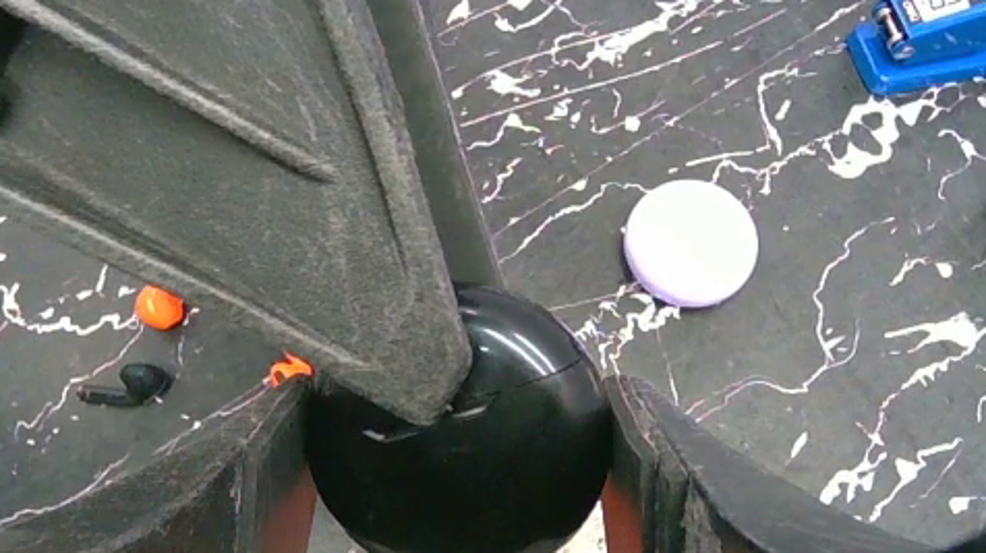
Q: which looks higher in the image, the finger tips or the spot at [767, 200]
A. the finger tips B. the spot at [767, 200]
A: B.
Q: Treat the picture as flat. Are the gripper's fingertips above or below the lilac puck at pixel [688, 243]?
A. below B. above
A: A.
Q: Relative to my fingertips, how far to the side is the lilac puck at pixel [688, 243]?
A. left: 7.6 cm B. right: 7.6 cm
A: B.
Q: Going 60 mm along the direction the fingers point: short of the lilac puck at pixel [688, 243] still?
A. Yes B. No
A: A.
